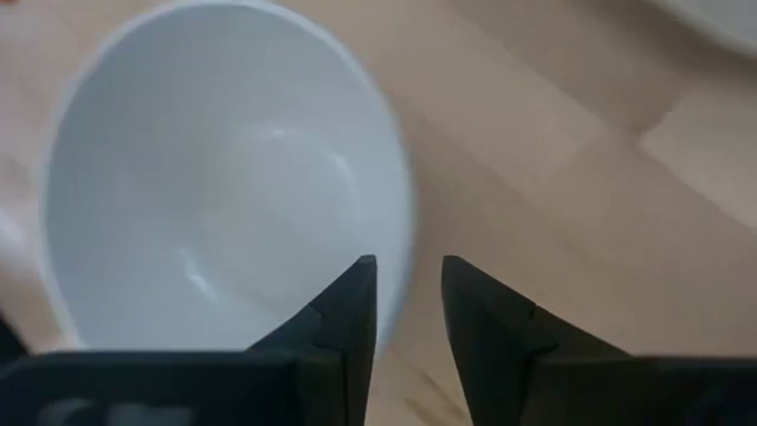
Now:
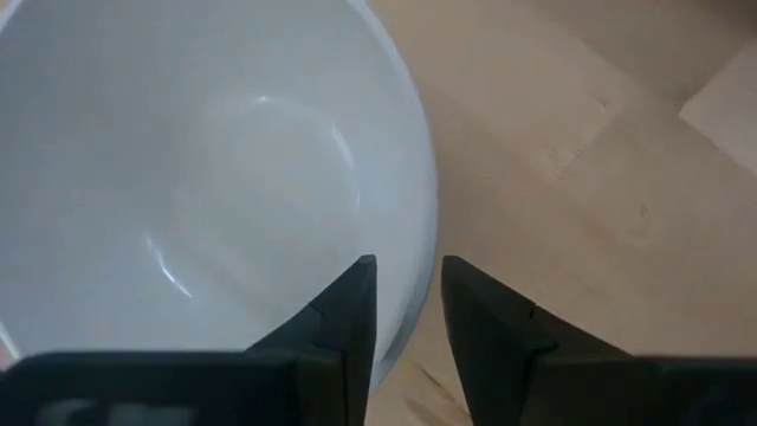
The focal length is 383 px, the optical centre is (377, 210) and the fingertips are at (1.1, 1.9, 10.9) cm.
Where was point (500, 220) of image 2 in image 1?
[485, 234]
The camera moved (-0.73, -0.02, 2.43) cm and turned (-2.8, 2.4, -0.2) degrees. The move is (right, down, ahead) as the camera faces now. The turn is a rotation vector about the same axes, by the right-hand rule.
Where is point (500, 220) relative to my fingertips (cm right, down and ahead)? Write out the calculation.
In image 1: (485, 234)
Lens distortion: small
Corrected for the turn = (485, 234) rotated by (2.8, -2.4, 0.2) degrees = (468, 215)
Parallax in x = 468 - 500 = -32 px
Pixels from centre = 468 - 377 = 91 px
Depth = (focal length · move right - pixels from centre · move ahead) / parallax = (383 · (-0.73) - 91 · 2.43) / (-32) = (-279.59 - 221.13) / (-32) = -500.72 / (-32) = 15.6 cm
Right of the camera = (x - centre x) · depth / focal length = (500 - 377) · 15.6 / 383 = 5.0 cm
Down from the camera = (y - centre y) · depth / focal length = (220 - 210) · 15.6 / 383 = 0.4 cm
From the fingertips = (right, down, depth) - fingertips = (5.0, 0.4, 15.6) - (1.1, 1.9, 10.9) = (3.9, -1.5, 4.7) cm
Between the fingers? no
